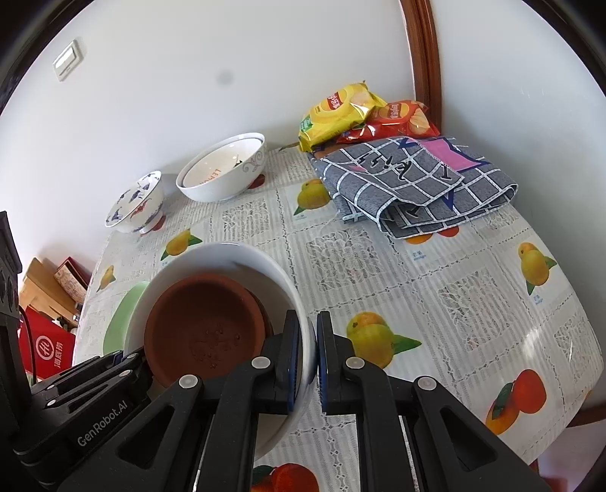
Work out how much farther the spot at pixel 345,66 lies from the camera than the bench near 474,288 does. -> 19.5 cm
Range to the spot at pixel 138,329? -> 11.6 cm
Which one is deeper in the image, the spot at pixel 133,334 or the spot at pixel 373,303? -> The spot at pixel 373,303
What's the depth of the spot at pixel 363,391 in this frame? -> 6.3 cm
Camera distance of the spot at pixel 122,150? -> 40.4 cm
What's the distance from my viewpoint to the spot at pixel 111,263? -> 41.2 cm
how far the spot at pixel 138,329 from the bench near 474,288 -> 30.5 cm
